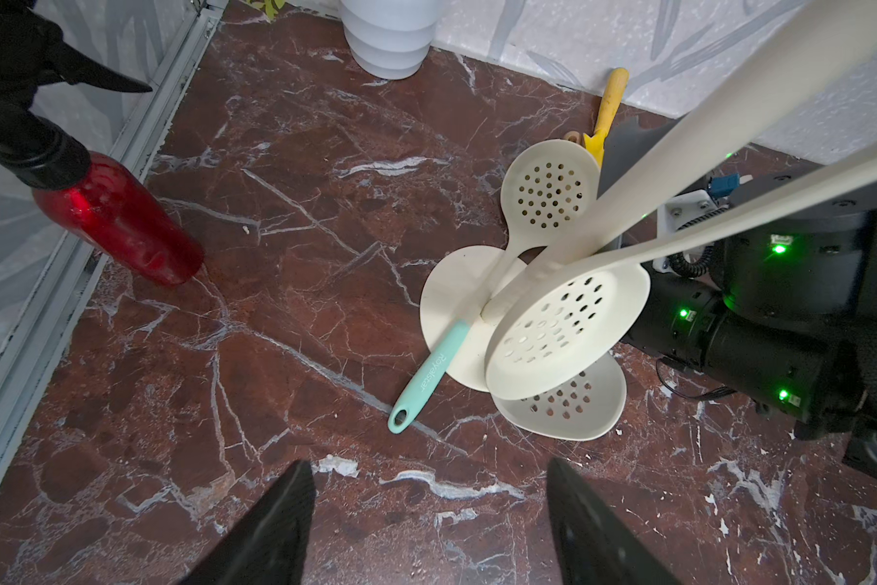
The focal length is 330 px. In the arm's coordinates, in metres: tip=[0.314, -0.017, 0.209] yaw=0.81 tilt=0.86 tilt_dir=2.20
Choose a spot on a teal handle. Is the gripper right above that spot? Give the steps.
Teal handle: pixel (413, 399)
Spot straight below the gripper: (385, 443)
Offset right in the image ~ 0.020 m
Offset up in the image ~ 0.033 m
Image right, in the arm's axes = (cos(yaw), sin(yaw)) = (cos(0.81), sin(0.81)) = (0.689, 0.724)
Image up, in the arm's axes = (-sin(yaw), cos(yaw)) = (-0.724, 0.689)
Move = offset right * image right + offset up * image up = 0.020 * (0.689, 0.724) + 0.033 * (-0.724, 0.689) = (-0.010, 0.037) m
Target = tip + move = (0.314, -0.017) + (-0.010, 0.037) = (0.304, 0.020) m
Distance to move = sqrt((-0.010)**2 + 0.037**2) = 0.038 m
Lined up (within 0.02 m)? 0.038 >= 0.02, so no
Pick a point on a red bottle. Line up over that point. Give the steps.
Red bottle: pixel (108, 210)
Spot straight below the gripper: (385, 443)
Offset right in the image ~ -0.181 m
Offset up in the image ~ 0.128 m
Image right, in the arm's axes = (cos(yaw), sin(yaw)) = (cos(0.81), sin(0.81)) = (0.689, 0.724)
Image up, in the arm's axes = (-sin(yaw), cos(yaw)) = (-0.724, 0.689)
Move = offset right * image right + offset up * image up = -0.181 * (0.689, 0.724) + 0.128 * (-0.724, 0.689) = (-0.217, -0.043) m
Target = tip + move = (0.314, -0.017) + (-0.217, -0.043) = (0.097, -0.060) m
Distance to move = sqrt((-0.217)**2 + (-0.043)**2) = 0.221 m
Lined up already (within 0.02 m)? 0.221 >= 0.02, so no
